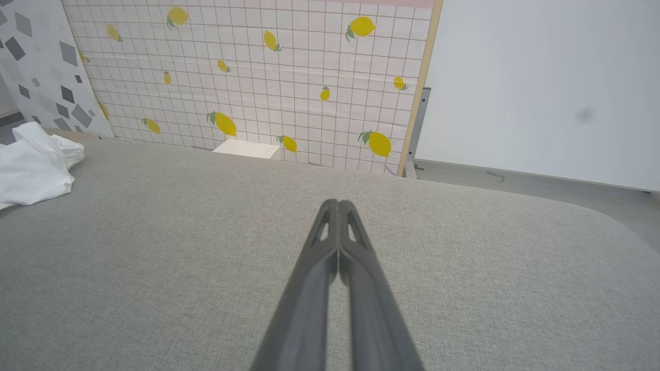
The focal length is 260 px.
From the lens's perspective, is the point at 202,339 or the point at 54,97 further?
the point at 54,97

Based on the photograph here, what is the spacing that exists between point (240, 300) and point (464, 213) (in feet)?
0.985

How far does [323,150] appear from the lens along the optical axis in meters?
0.959

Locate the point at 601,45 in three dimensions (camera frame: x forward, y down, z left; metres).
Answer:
(0.759, -0.432, -0.835)

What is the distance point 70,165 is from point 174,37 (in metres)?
0.637

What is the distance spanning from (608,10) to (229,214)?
3.782 ft

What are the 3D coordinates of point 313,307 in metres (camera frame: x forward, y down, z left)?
(0.065, 0.030, 0.004)

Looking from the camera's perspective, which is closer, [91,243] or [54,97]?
[91,243]

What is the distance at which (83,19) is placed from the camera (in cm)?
84.8

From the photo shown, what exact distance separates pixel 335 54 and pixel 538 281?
2.411 ft

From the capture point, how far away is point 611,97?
32.59 inches

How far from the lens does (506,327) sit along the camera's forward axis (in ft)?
0.750

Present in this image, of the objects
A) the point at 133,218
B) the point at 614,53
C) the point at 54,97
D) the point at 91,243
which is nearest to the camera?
the point at 91,243

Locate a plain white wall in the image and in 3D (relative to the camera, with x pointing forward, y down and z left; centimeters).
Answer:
[547, 71], at (82.7, -37.1, -70.7)

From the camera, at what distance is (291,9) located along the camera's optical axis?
2.416ft

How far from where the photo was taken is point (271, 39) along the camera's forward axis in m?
0.790

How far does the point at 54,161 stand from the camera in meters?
0.352

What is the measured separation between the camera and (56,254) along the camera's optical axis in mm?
264
